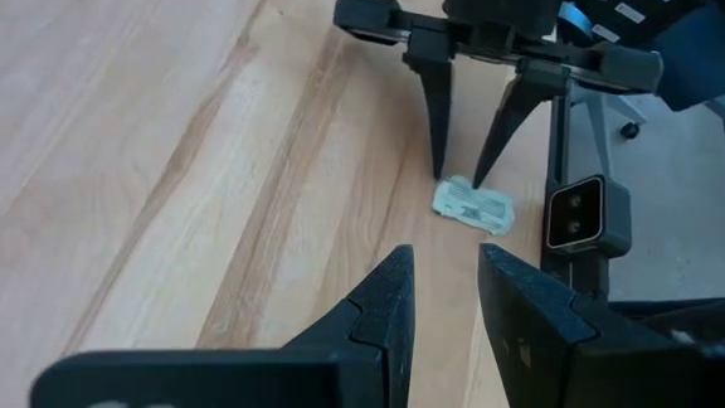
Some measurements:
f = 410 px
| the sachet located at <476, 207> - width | 0.026 m |
